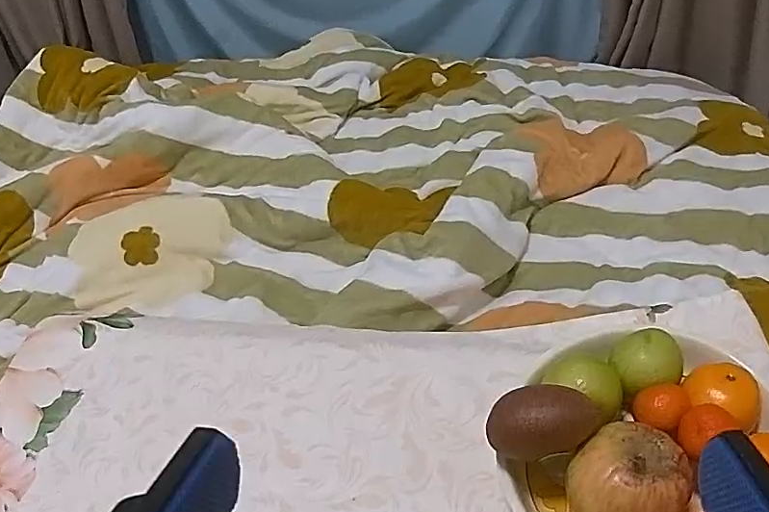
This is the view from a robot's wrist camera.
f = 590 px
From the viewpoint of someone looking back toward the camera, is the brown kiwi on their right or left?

left

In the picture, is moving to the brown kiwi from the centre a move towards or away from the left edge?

away from

